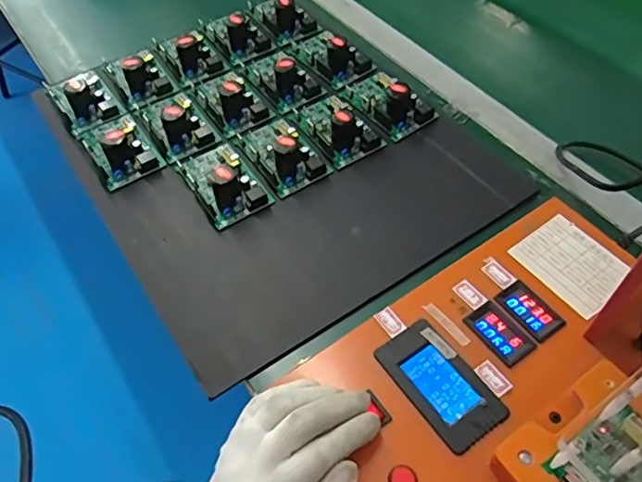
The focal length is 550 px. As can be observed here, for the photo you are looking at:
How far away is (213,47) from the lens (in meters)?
0.774

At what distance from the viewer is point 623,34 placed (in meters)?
1.000

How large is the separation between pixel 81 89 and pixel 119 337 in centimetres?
141.0

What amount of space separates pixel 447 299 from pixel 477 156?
277 millimetres

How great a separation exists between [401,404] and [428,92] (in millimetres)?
474

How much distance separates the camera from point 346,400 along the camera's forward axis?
0.351 meters

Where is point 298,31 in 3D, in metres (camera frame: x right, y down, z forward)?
(-0.033, -0.308, 0.800)

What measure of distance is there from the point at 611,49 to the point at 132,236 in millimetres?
940

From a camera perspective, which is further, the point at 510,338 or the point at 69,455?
the point at 69,455

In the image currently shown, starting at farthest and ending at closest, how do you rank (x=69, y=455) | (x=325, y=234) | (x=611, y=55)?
(x=69, y=455), (x=611, y=55), (x=325, y=234)

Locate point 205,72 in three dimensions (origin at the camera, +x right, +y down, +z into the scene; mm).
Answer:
(-161, -233, 758)

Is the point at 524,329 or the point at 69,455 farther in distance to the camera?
the point at 69,455

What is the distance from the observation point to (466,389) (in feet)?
1.249

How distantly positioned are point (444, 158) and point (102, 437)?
173.0 cm

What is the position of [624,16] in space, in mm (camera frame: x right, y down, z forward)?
(546, -403, 980)

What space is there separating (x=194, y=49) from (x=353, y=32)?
0.777ft

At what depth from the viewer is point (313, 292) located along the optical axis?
0.541 metres

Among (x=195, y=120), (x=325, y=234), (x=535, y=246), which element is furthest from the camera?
(x=195, y=120)

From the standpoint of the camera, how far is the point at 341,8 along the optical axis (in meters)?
0.857

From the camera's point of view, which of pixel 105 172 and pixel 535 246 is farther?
pixel 105 172

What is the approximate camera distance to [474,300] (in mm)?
425

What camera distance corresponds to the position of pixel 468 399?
0.376 m

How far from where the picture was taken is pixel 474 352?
0.399 meters
